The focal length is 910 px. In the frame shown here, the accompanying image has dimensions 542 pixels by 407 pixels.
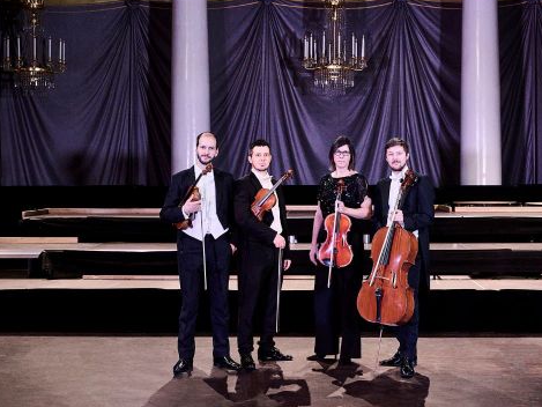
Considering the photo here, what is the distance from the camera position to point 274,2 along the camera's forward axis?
11759 mm

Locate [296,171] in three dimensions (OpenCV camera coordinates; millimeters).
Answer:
(333, -416, 11899)

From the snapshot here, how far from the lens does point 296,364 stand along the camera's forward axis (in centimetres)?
550

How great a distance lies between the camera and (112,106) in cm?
1208

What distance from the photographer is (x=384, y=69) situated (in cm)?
1178

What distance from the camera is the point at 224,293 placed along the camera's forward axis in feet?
17.3

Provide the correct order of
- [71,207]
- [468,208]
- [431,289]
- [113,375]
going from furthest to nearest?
[71,207]
[468,208]
[431,289]
[113,375]

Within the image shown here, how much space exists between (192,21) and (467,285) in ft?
16.4

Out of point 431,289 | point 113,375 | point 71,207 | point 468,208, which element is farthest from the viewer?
point 71,207

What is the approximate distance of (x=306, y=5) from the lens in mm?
11753

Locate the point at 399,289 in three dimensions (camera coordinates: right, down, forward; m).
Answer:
(0.69, 0.46, 4.87)

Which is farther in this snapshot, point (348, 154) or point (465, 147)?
point (465, 147)

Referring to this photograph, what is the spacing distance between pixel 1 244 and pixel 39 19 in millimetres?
3840

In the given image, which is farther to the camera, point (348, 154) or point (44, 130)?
point (44, 130)

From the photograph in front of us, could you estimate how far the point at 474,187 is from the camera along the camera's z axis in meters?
10.4

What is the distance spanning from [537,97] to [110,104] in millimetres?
5594

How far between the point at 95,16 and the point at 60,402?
8355 mm

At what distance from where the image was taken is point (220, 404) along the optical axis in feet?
14.9

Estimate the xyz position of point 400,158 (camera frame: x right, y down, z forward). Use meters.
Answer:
(0.72, -0.25, 5.09)

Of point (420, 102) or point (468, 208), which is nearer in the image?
point (468, 208)

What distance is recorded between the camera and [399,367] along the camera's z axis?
214 inches

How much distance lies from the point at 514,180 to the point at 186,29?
15.4ft

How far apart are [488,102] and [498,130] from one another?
0.38m
